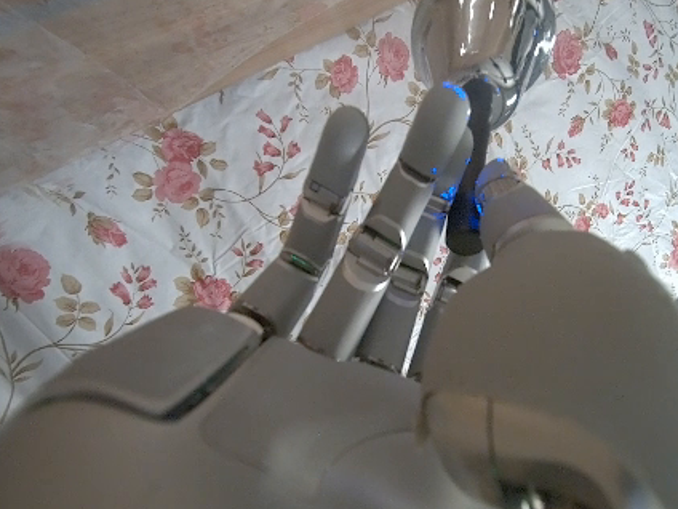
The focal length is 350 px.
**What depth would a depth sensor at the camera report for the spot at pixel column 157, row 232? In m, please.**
Approx. 0.579 m.

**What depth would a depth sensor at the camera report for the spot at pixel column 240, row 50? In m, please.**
Approx. 0.472 m.

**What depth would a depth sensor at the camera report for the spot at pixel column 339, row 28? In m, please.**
Approx. 0.574 m.

